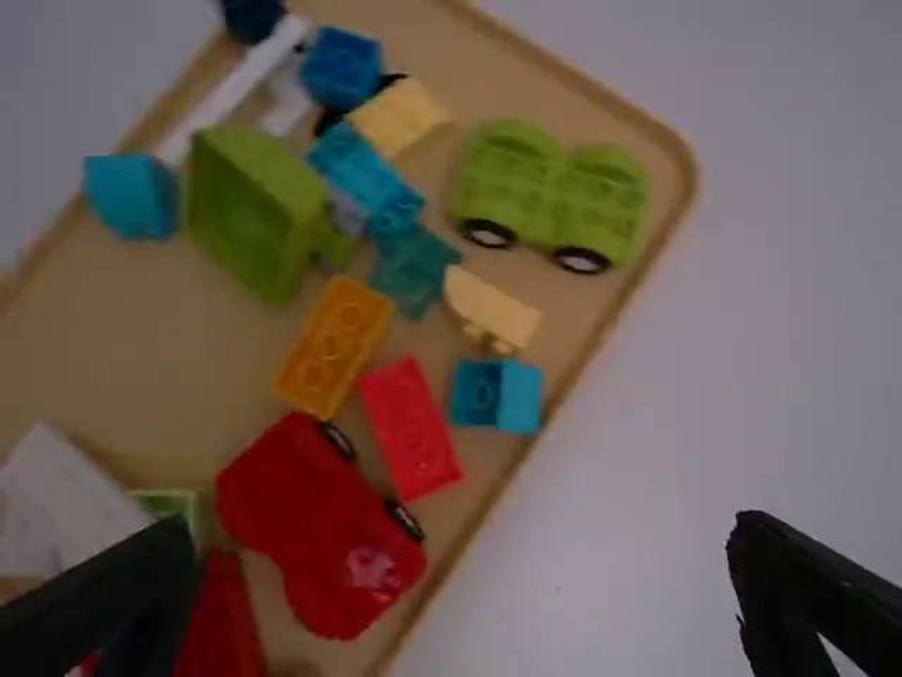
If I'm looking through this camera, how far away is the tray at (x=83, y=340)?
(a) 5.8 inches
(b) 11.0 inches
(b) 11.0 inches
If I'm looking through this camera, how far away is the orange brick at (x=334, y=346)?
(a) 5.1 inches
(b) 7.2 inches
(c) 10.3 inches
(c) 10.3 inches
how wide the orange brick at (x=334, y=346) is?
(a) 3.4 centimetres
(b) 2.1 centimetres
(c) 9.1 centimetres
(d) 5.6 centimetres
(a) 3.4 centimetres
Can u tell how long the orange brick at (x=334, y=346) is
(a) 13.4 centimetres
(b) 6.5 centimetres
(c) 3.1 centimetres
(b) 6.5 centimetres
